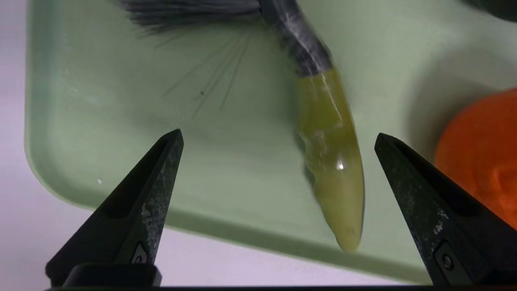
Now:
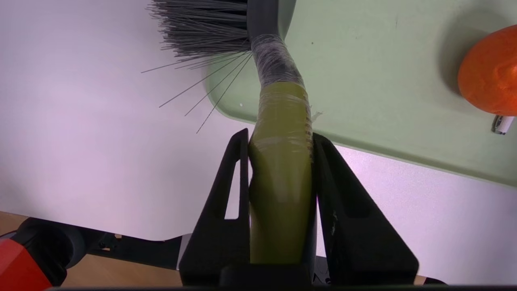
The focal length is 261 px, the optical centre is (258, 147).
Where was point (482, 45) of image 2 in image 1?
[475, 118]
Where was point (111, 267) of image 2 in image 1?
out of view
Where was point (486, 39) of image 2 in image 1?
[480, 108]
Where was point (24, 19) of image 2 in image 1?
out of view
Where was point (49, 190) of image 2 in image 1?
out of view
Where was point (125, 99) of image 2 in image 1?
out of view
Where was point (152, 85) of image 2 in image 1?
out of view
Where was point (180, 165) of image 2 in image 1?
[19, 261]
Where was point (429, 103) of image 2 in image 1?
hidden
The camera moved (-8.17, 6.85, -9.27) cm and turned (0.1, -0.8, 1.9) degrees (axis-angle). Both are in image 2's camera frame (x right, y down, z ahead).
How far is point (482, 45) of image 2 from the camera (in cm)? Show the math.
In image 1: (475, 118)
Lens distortion: small
Without the rotation = (475, 118) rotated by (-0.1, 0.8, -1.9) degrees = (480, 111)
Shift in y = 111 - 45 = 66 px
Pixels from centre = 111 - 147 = -36 px
Depth = (focal length · move down - pixels from centre · move ahead) / shift = (261 · 6.85 - (-36) · (-9.27)) / 66 = (1787.85 - 333.72) / 66 = 1454.13 / 66 = 22.0 cm
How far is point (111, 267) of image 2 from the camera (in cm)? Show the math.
In image 1: out of view, so can't triangulate
Depth by eye ≈ 43.6 cm
